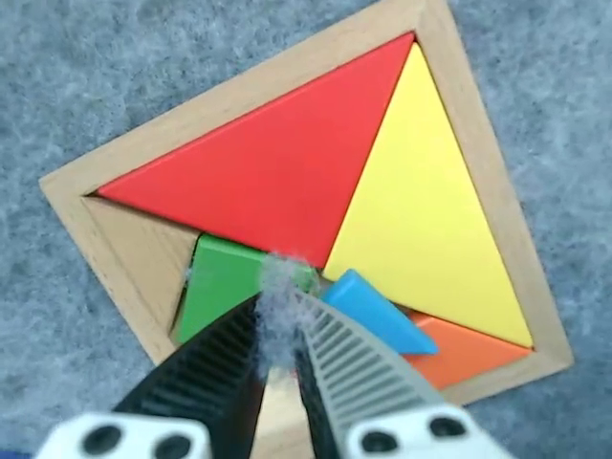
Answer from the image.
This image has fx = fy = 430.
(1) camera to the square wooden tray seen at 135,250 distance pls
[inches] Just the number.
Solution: 5.0
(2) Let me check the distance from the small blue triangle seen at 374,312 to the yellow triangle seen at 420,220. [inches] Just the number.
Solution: 1.1
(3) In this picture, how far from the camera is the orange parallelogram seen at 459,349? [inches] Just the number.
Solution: 5.2
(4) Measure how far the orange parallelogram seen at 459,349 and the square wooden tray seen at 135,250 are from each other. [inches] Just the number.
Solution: 4.0
